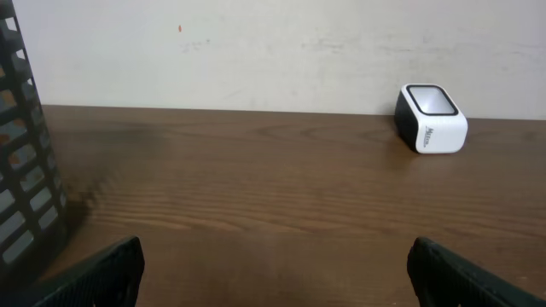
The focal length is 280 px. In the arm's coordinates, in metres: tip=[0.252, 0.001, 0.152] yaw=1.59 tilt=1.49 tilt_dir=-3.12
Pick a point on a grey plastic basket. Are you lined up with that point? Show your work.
Grey plastic basket: at (25, 170)
Going straight down, the gripper lands: below the picture
Offset right in the picture: about -0.222 m
Offset up in the picture: about 0.138 m
Picture right, in the arm's axes = (cos(yaw), sin(yaw)) = (cos(1.59), sin(1.59)) = (-0.019, 1.000)
Picture up, in the arm's axes = (-sin(yaw), cos(yaw)) = (-1.000, -0.019)
Move = offset right * picture right + offset up * picture up = -0.222 * (-0.019, 1.000) + 0.138 * (-1.000, -0.019) = (-0.134, -0.225) m
New position = tip + move = (0.252, 0.001) + (-0.134, -0.225) = (0.118, -0.224) m
Distance to move = sqrt((-0.134)^2 + (-0.225)^2) = 0.262 m
Lined up (within 0.02 m)? 0.262 >= 0.02, so no
